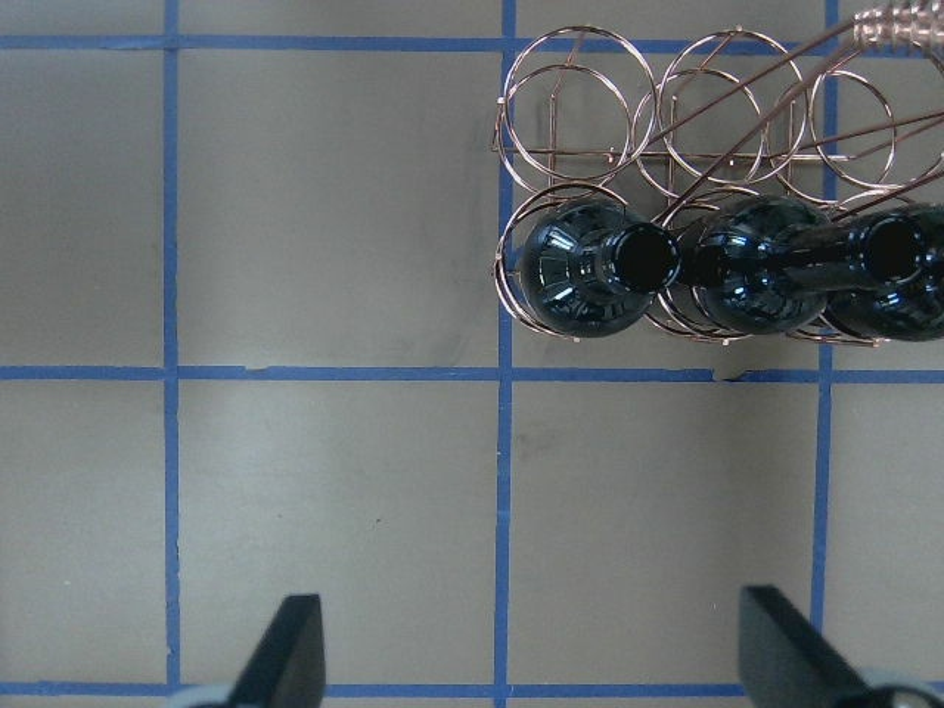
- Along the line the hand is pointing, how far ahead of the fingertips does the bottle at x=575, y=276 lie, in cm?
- 16 cm
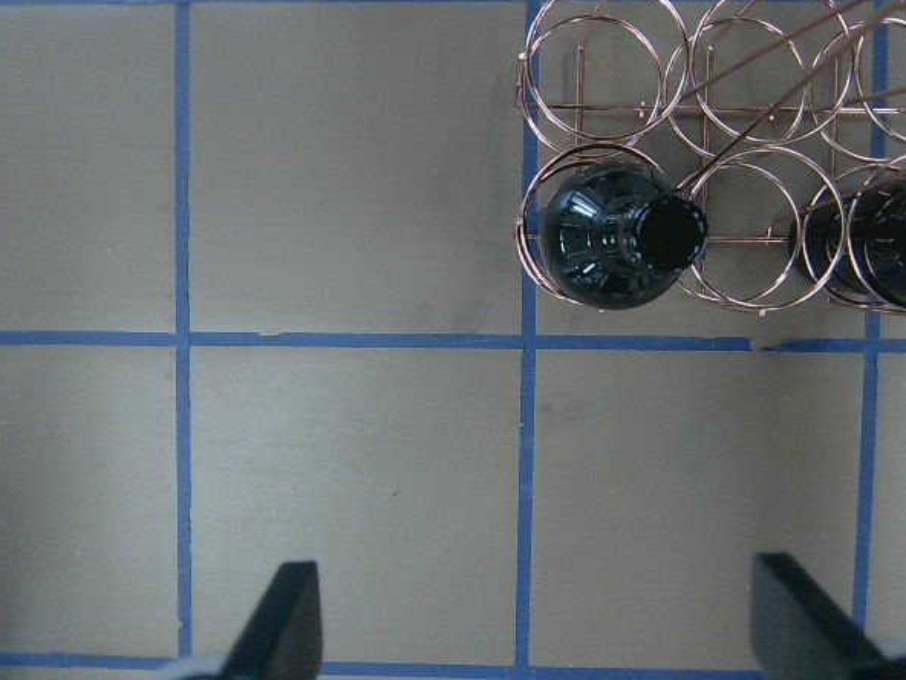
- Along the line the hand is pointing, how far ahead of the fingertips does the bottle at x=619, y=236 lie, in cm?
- 11 cm
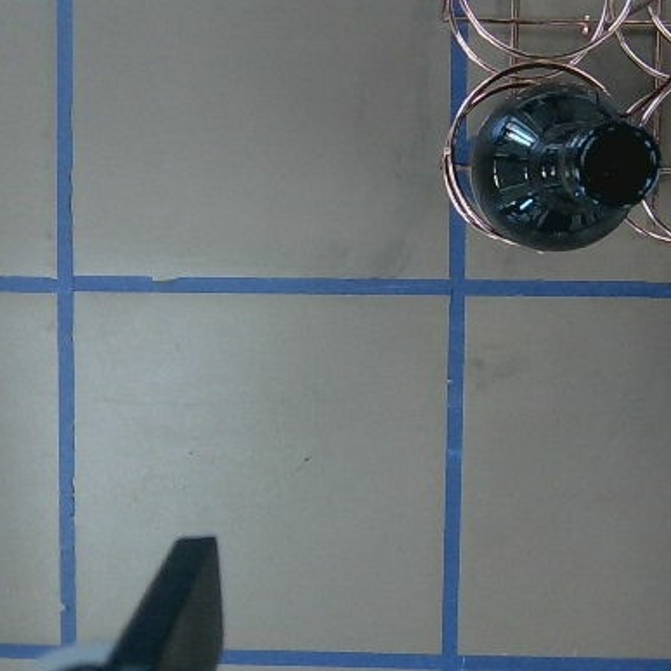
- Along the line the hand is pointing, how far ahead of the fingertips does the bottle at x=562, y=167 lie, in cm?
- 10 cm
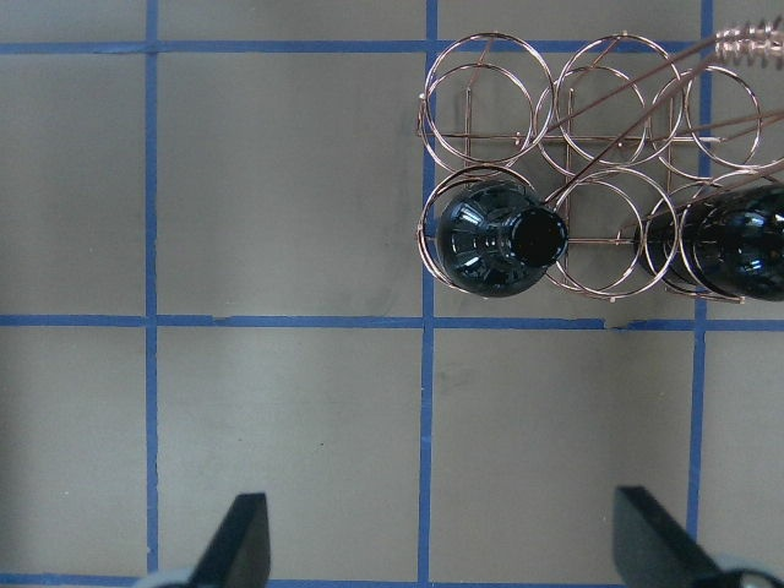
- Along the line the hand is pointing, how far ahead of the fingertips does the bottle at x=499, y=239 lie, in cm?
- 10 cm
